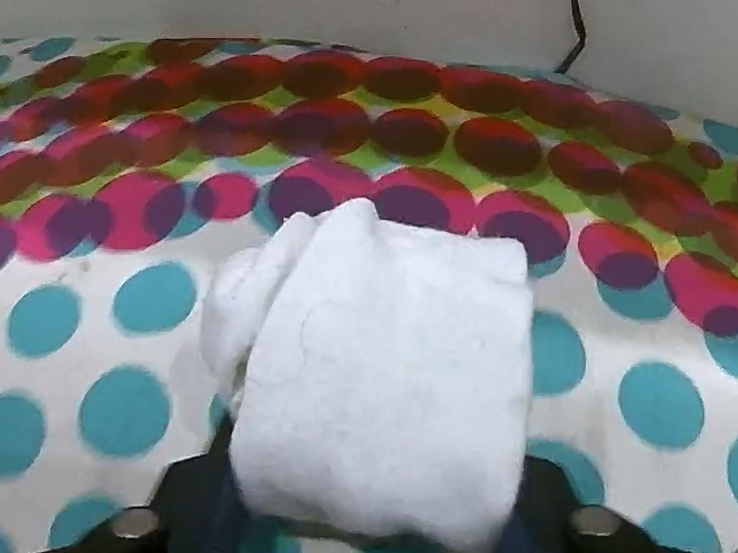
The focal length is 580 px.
The span of the rolled white cloth from edge to edge is 6.1 cm.
Along the camera's viewing axis, the rolled white cloth is 9.4 cm out.
